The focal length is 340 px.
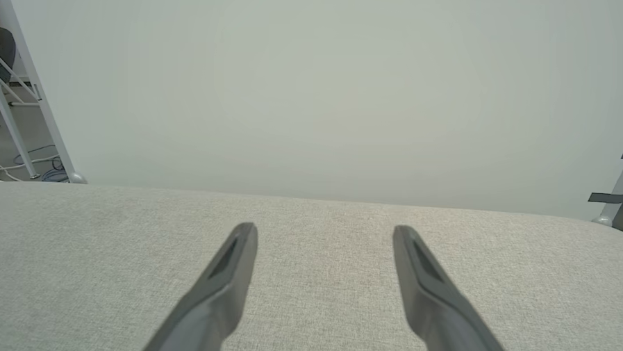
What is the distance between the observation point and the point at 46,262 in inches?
13.56

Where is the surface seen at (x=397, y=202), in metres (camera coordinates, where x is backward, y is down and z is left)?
(-0.716, 0.058, -0.181)

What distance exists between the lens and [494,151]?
0.640 meters

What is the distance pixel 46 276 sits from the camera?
324mm

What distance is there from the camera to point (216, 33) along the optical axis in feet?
2.043

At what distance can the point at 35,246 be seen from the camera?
369 mm

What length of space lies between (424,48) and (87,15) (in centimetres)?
61.4

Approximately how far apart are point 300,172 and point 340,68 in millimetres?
226

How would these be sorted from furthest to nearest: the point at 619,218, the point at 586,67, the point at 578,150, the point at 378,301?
the point at 619,218
the point at 578,150
the point at 586,67
the point at 378,301

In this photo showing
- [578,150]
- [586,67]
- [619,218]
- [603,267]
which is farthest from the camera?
[619,218]

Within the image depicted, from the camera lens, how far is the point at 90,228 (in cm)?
40.1

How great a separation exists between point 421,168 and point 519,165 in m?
0.180

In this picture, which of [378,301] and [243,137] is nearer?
[378,301]

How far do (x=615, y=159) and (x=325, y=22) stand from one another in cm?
57.8

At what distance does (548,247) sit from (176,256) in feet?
1.371

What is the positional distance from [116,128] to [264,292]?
2.051 ft

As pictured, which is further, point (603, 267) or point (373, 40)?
point (373, 40)

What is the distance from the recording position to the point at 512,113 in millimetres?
603

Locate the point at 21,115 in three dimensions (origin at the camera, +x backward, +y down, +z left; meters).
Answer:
(-2.238, -0.402, 1.921)

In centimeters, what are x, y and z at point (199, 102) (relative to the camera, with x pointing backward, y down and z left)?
(-69.0, -14.4, 22.3)

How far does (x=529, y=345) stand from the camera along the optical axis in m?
0.261

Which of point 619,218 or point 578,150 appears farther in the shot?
point 619,218

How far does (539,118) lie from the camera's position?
23.60 inches
